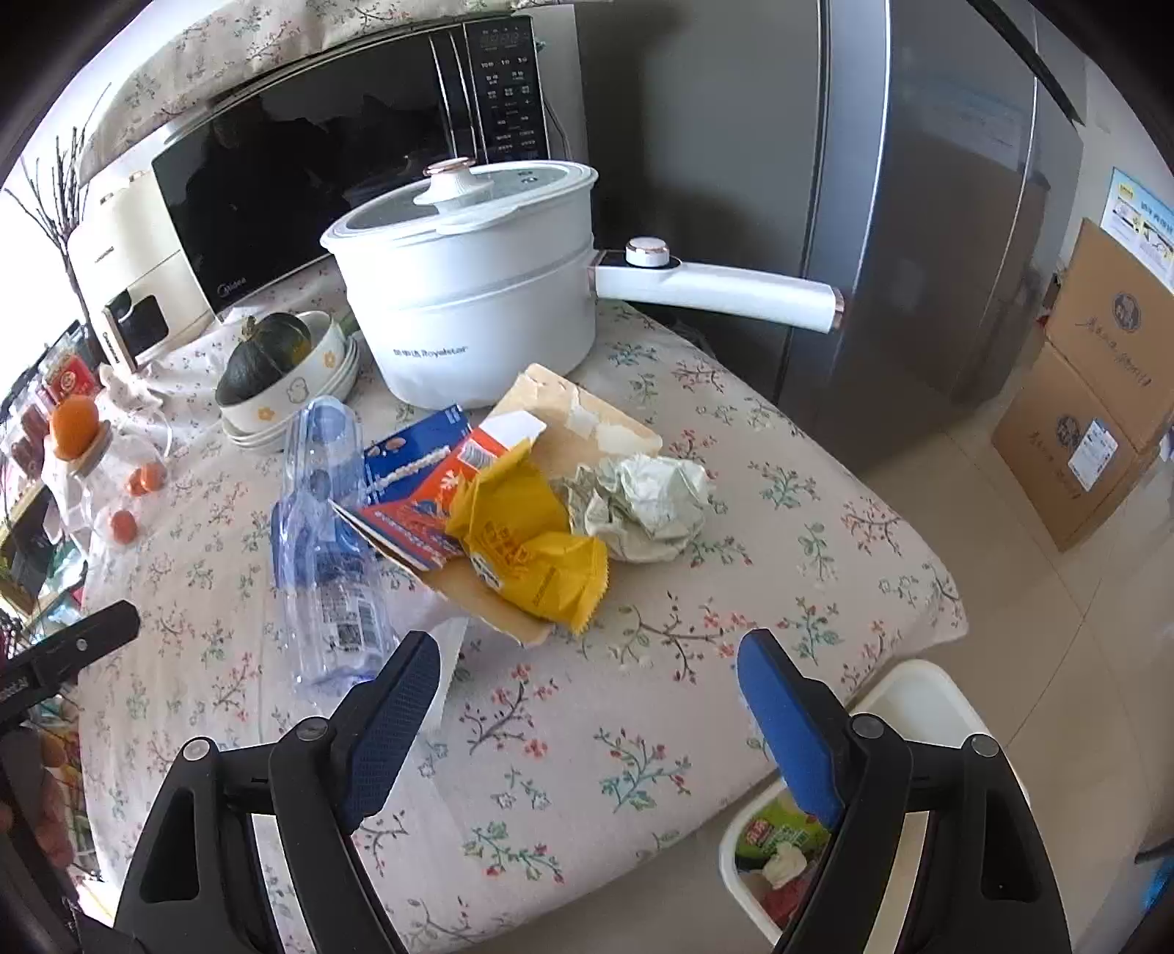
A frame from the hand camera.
the yellow wrapper near x=511, y=525 how wide
Tell me briefly.
Around 2.3 inches, I'd say.
From end to end, how long is the yellow wrapper near x=511, y=525? Tell me briefly.
Roughly 3.8 inches.
What's the distance from my viewpoint to the white bin near x=919, y=700? Tell me briefly.
About 10.7 inches.
